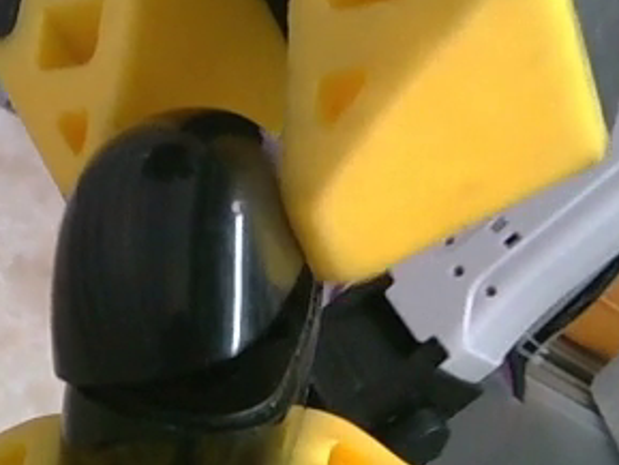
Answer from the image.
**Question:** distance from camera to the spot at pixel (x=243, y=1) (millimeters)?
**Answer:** 131

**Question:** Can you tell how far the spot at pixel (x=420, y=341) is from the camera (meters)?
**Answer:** 0.439

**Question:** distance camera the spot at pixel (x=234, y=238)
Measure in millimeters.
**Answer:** 72

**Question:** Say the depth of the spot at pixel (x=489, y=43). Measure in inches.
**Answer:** 3.3

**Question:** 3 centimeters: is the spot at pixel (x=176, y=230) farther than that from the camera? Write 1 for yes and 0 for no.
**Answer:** 1

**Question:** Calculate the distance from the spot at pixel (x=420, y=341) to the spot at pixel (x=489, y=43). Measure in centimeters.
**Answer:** 36.5

